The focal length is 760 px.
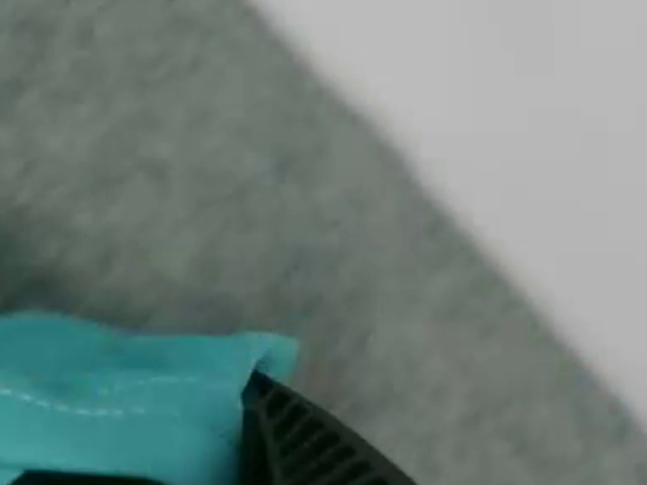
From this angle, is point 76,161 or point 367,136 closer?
point 76,161

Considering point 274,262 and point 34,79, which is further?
point 274,262

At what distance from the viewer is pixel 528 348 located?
40.3 cm

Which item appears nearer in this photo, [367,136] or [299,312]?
[299,312]

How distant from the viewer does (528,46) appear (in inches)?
11.89

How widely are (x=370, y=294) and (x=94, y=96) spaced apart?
14.6cm

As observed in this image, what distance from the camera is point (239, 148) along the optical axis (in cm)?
30.6

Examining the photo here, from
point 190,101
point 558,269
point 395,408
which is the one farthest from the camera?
point 558,269

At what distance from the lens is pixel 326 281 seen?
12.78 inches

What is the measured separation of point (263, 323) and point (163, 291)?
46 mm

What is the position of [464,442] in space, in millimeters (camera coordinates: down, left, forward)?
(94, -66, 362)

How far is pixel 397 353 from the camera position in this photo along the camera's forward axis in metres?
0.344

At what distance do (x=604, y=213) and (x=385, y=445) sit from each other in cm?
14.2

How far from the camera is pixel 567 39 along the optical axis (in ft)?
0.964

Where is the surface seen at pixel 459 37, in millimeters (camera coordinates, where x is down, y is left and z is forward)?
(-83, -55, 312)

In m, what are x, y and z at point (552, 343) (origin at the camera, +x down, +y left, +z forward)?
(0.054, -0.122, 0.417)

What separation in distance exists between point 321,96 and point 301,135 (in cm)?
2.3

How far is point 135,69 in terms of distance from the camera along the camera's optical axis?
281mm

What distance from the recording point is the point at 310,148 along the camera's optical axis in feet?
1.083

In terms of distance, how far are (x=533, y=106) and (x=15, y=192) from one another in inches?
8.16

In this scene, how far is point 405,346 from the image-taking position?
348 mm

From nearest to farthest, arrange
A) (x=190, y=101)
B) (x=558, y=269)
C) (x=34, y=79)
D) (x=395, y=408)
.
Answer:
(x=34, y=79)
(x=190, y=101)
(x=395, y=408)
(x=558, y=269)

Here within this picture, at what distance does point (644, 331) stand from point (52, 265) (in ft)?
0.942
